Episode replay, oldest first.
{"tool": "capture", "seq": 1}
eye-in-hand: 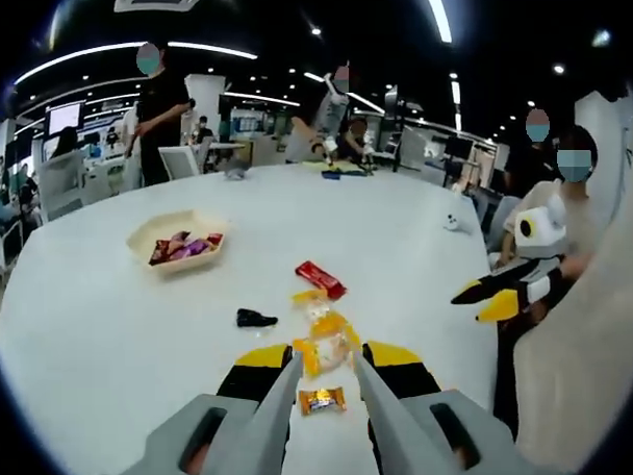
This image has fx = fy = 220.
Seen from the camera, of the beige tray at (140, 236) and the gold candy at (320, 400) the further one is the beige tray.
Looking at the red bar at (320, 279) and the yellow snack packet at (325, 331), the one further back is the red bar.
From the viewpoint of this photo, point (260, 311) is 0.265 m away.
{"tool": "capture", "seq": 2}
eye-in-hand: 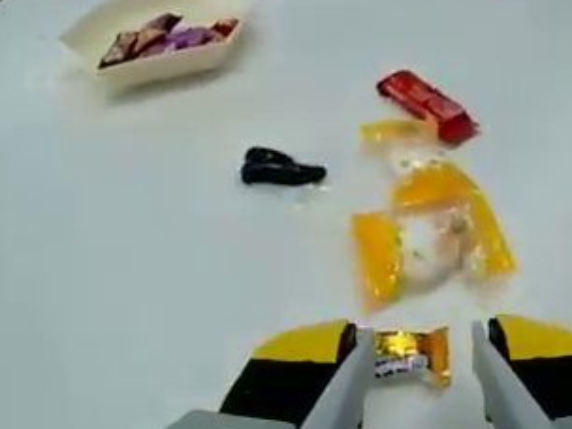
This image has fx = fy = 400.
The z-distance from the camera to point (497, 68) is 0.318 m.
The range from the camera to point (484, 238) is 0.169 m.
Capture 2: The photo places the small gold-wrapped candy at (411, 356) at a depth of 0.146 m.
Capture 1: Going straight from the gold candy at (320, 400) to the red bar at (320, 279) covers 0.184 m.
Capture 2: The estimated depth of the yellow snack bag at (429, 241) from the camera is 0.172 m.
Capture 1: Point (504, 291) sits 0.159 m from the camera.
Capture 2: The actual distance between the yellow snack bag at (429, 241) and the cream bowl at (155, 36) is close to 0.286 m.
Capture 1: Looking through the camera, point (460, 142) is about 2.915 m away.
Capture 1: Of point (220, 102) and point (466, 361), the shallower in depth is point (466, 361).
